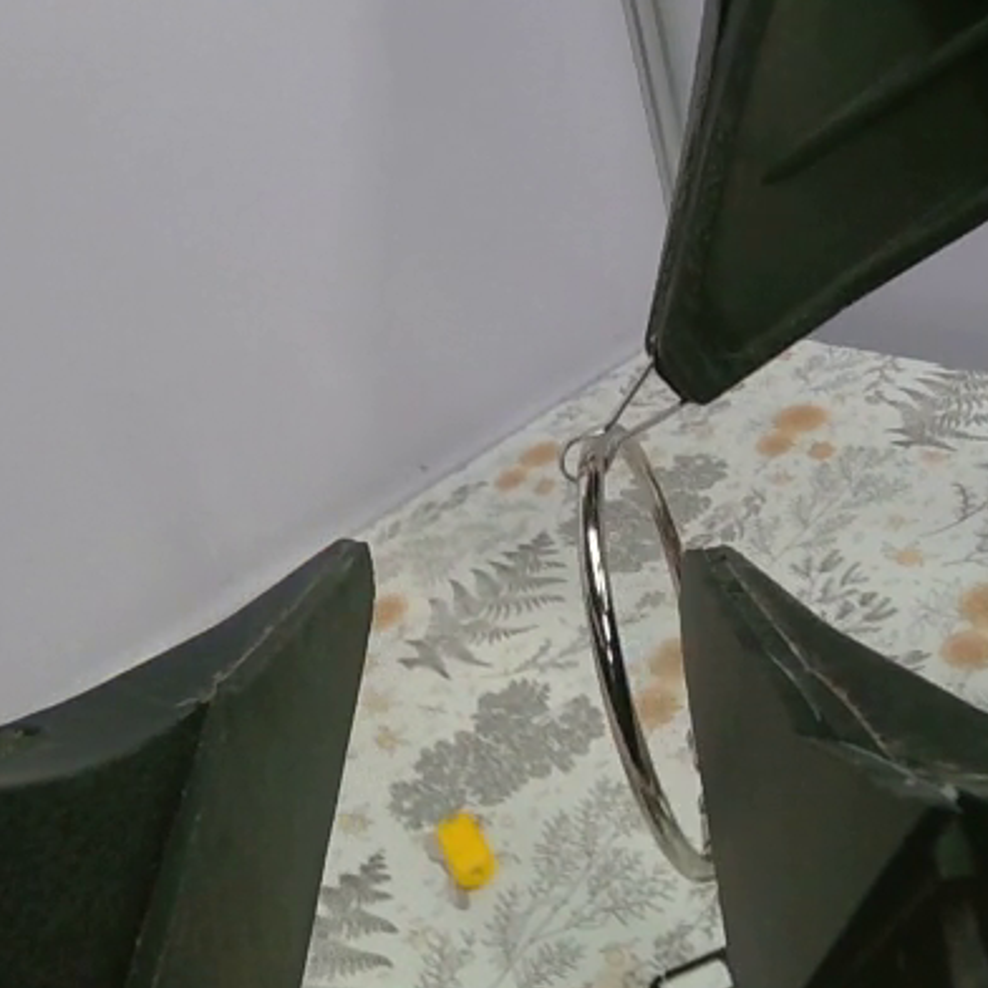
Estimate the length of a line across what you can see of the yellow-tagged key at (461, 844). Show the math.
Physical size ≈ 4.1 cm
Edges: (448, 818), (482, 886)
Size in the image = √((482 − 448)² + (886 − 818)²) = 76 px
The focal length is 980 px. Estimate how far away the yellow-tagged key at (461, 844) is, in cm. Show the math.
Distance = focal length × physical size ÷ size in the image = 980 × 4.1 ÷ 76 = 52.9 cm
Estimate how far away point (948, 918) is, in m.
0.058
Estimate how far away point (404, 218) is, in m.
0.818
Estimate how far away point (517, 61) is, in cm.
85.0
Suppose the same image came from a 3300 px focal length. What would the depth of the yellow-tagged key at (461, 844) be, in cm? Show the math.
Distance = focal length × physical size ÷ size in the image = 3300 × 4.1 ÷ 76 = 178.0 cm
